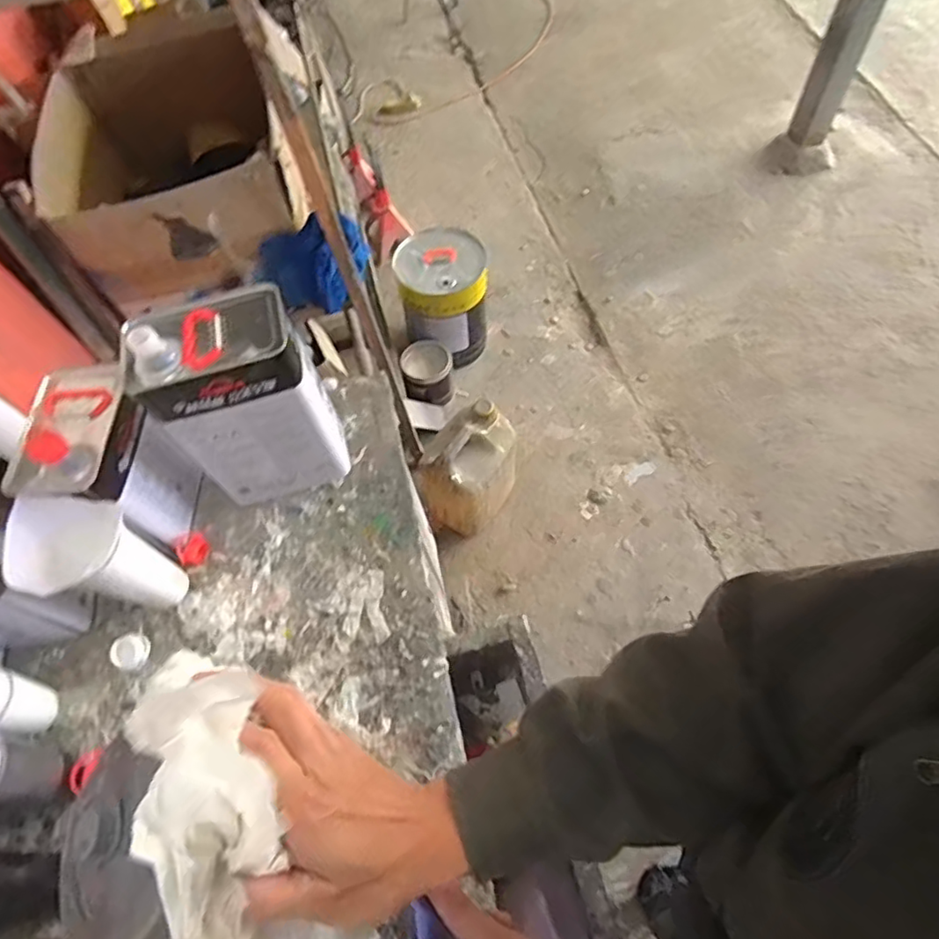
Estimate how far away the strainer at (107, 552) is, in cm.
67.4
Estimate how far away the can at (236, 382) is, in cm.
71.9
